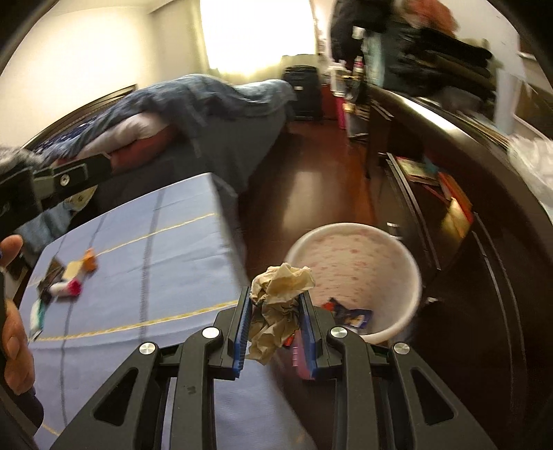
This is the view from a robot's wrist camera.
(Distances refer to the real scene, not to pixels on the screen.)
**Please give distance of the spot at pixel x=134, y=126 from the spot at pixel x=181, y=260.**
Around 468 mm

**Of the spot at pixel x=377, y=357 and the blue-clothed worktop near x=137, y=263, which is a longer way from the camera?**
The blue-clothed worktop near x=137, y=263

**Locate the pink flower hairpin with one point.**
No pink flower hairpin in this image

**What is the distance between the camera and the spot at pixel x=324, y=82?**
Around 2096 mm

